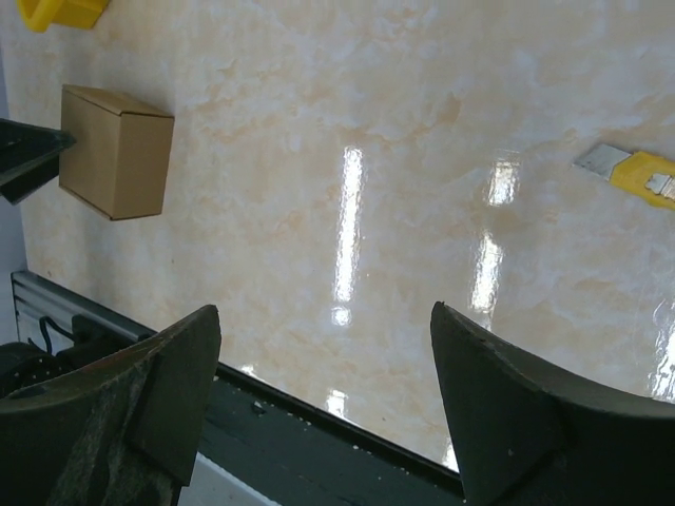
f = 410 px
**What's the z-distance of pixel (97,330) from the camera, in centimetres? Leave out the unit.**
58.2

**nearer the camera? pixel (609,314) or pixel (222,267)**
pixel (609,314)

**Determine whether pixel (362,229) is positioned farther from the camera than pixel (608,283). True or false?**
True.

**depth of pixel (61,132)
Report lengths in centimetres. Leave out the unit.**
39.7

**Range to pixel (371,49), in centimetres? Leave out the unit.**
30.6

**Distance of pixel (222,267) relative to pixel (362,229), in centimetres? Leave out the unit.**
17.4

